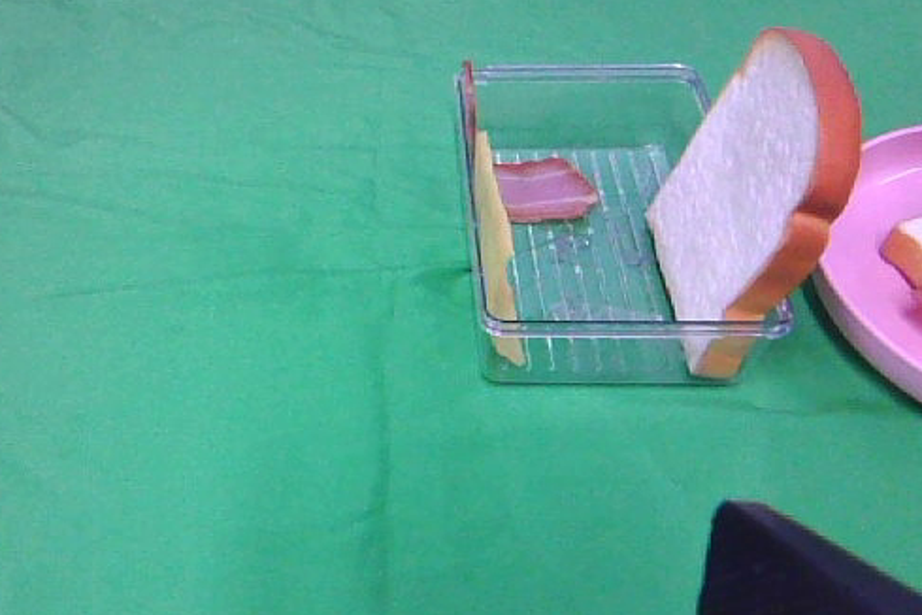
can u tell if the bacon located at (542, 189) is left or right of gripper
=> Right.
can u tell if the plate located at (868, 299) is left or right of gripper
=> Right.
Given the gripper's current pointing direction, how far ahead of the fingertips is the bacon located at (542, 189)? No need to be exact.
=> Around 41 cm.
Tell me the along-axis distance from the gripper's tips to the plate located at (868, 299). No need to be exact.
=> Around 33 cm.
